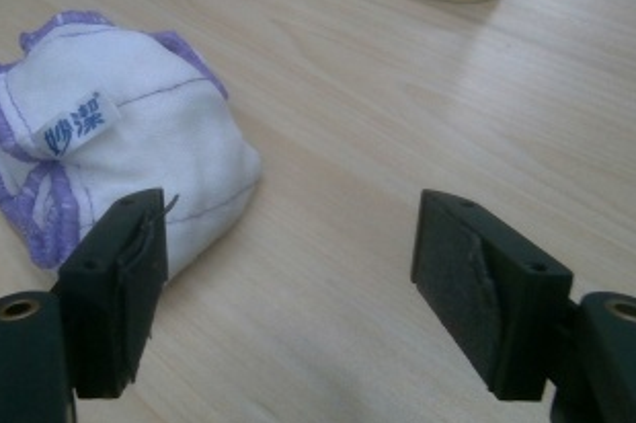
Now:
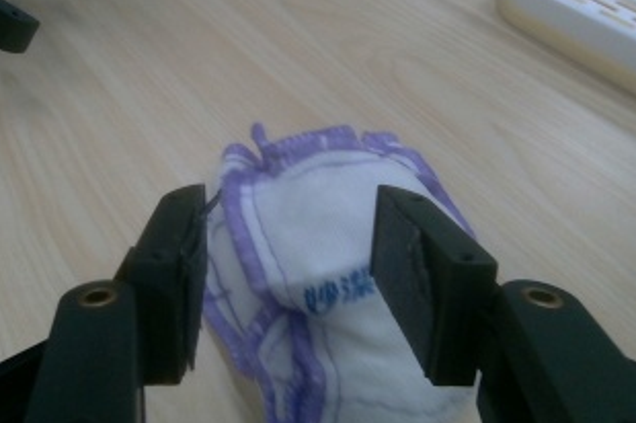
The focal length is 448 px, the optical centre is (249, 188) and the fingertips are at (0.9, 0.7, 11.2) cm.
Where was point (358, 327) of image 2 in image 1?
[103, 160]
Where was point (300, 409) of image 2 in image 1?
[59, 237]
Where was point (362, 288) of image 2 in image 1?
[92, 120]
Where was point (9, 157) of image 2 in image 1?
out of view
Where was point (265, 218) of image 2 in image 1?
[14, 91]
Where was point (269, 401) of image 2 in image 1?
[36, 240]
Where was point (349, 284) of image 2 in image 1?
[80, 118]
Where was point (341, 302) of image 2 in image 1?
[76, 136]
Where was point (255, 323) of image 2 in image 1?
[26, 188]
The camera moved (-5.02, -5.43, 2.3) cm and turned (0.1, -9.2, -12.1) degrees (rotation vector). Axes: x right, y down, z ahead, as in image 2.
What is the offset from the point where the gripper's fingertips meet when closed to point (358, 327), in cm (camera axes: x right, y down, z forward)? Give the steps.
In image 1: (103, 160)
Lens distortion: small
Corrected for the turn = (103, 160) rotated by (-0.1, 9.2, 12.1) degrees = (187, 140)
Shift in y = 140 − 327 = -187 px
Pixels from centre = 140 − 188 = -48 px
Depth = (focal length × move down − pixels from centre × move ahead) ÷ shift = (448 × (-5.43) − (-48) × 2.3) ÷ (-187) = (-2432.64 − (-110.4)) ÷ (-187) = -2322.24 ÷ (-187) = 12.4 cm
Right of the camera = (x − centre x) × depth ÷ focal length = (358 − 249) × 12.4 ÷ 448 = 3.0 cm
Down from the camera = (y − centre y) × depth ÷ focal length = (327 − 188) × 12.4 ÷ 448 = 3.8 cm
From the fingertips = (right, down, depth) − fingertips = (3.0, 3.8, 12.4) − (0.9, 0.7, 11.2) = (2.1, 3.1, 1.2) cm
Is that point where the fingertips would close? no
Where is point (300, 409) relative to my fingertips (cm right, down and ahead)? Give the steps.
In image 1: (59, 237)
Lens distortion: small
Corrected for the turn = (59, 237) rotated by (-0.1, 9.2, 12.1) degrees = (133, 204)
Shift in y = 204 − 409 = -205 px
Pixels from centre = 204 − 188 = 16 px
Depth = (focal length × move down − pixels from centre × move ahead) ÷ shift = (448 × (-5.43) − 16 × 2.3) ÷ (-205) = (-2432.64 − 36.8) ÷ (-205) = -2469.44 ÷ (-205) = 12.0 cm
Right of the camera = (x − centre x) × depth ÷ focal length = (300 − 249) × 12.0 ÷ 448 = 1.4 cm
Down from the camera = (y − centre y) × depth ÷ focal length = (409 − 188) × 12.0 ÷ 448 = 5.9 cm
From the fingertips = (right, down, depth) − fingertips = (1.4, 5.9, 12.0) − (0.9, 0.7, 11.2) = (0.5, 5.2, 0.8) cm
Is that point where the fingertips would close? no
